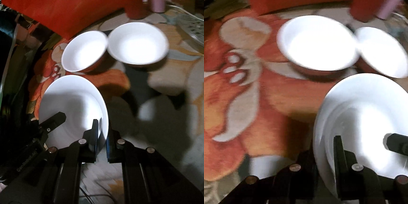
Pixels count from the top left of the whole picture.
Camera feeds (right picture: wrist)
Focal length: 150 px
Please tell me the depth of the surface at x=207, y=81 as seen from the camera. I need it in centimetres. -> 18.6 centimetres
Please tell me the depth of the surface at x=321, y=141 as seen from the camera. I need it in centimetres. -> 9.4 centimetres
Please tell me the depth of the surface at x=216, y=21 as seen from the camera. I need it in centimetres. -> 23.0 centimetres
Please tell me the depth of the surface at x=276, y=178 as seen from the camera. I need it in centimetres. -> 7.1 centimetres
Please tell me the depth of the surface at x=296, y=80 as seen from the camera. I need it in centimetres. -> 21.1 centimetres
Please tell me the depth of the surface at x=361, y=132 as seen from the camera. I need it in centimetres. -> 13.7 centimetres
